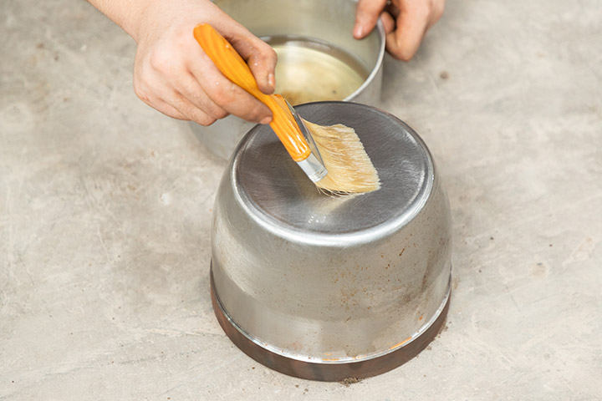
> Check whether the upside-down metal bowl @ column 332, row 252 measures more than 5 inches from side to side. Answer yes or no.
yes
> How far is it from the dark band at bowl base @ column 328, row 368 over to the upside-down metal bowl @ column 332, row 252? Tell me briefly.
Straight line: 5.1 inches.
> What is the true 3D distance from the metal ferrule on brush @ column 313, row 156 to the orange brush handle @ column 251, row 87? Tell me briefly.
They're about 2.6 inches apart.
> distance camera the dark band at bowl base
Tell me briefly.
Estimated at 32.8 inches.
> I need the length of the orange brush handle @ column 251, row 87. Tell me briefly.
It measures roughly 4.7 inches.
